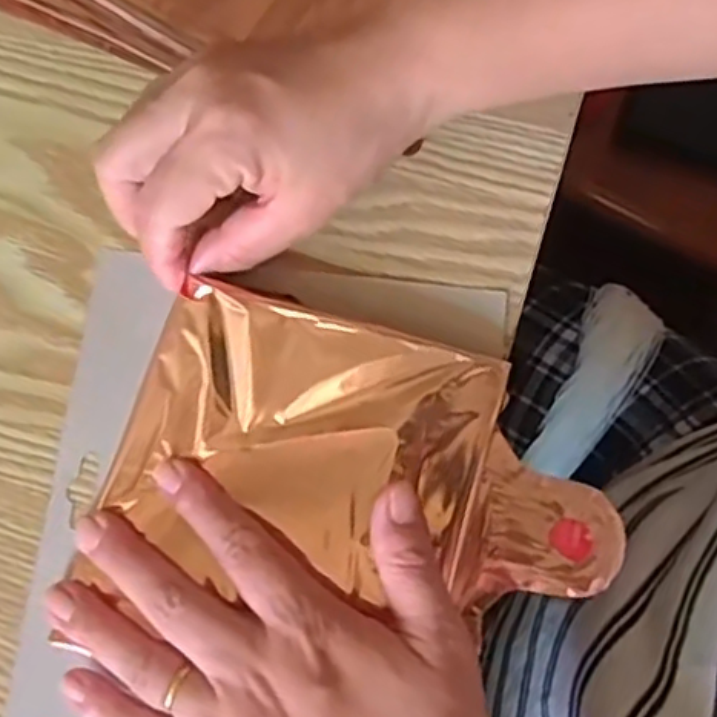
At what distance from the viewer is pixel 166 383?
33.2 cm

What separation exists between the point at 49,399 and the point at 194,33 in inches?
6.67

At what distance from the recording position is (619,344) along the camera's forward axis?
54.5 centimetres

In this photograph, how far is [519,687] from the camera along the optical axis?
429 millimetres

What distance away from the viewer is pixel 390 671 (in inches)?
11.01

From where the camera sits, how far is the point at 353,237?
0.356 meters

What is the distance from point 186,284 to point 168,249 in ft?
0.073

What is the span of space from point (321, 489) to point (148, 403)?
0.074 m

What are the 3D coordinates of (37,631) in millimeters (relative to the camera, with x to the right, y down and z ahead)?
(-116, 98, 319)

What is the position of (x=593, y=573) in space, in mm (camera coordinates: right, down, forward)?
(85, 78, 323)

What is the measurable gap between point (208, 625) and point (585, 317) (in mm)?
354

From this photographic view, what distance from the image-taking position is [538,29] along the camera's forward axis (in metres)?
0.300

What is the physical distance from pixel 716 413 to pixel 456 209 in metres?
0.249

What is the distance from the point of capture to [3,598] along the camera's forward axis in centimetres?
32.3

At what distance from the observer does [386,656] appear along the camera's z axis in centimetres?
28.3

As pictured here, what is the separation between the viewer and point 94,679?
0.304 metres

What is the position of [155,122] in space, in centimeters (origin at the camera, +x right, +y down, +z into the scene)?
(-7.1, -8.3, 30.5)

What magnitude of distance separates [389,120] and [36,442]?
0.591 feet
